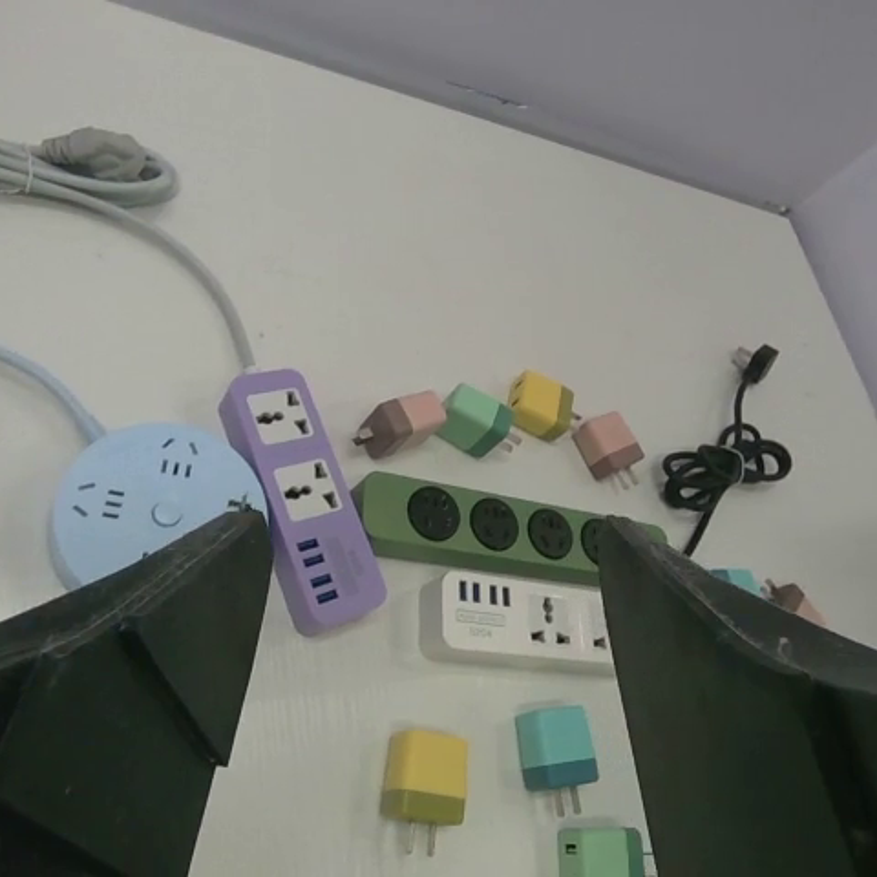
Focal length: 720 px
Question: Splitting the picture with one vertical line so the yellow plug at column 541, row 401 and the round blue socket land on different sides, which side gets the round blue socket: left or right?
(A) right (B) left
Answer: B

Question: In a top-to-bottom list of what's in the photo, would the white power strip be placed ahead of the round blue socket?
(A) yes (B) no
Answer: B

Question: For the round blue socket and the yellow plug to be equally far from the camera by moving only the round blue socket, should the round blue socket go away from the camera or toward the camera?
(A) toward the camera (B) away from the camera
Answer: B

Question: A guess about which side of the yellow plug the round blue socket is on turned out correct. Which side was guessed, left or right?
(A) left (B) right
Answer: A

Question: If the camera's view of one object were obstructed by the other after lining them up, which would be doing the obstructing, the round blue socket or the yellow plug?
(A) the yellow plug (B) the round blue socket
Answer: B

